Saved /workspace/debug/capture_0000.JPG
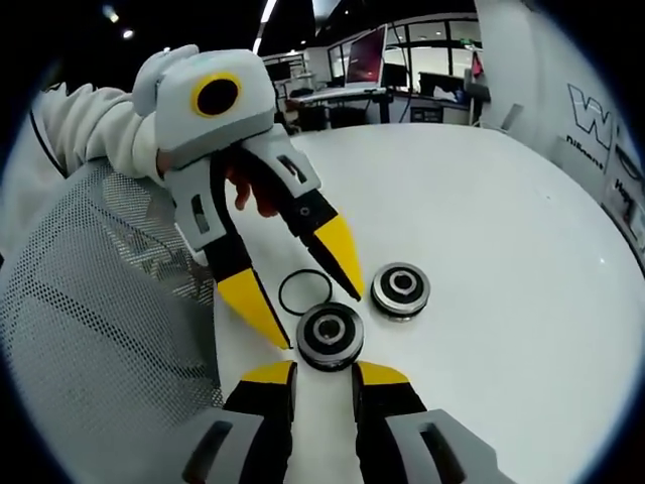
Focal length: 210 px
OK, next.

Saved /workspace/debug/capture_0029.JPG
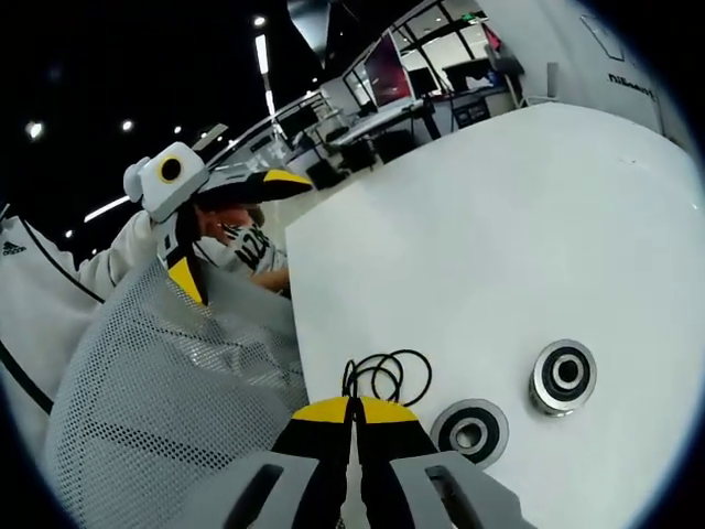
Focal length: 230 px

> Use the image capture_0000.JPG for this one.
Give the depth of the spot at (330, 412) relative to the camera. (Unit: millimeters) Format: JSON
{"answer_mm": 104}
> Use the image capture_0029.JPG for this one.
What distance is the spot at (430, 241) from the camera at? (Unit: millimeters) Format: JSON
{"answer_mm": 235}
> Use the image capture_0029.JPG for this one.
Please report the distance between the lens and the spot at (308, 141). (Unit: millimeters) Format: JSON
{"answer_mm": 2855}
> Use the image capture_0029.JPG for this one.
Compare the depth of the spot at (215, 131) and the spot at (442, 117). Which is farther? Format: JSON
{"answer": "spot at (215, 131)"}
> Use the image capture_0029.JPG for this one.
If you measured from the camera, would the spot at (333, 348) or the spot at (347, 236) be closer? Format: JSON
{"answer": "spot at (333, 348)"}
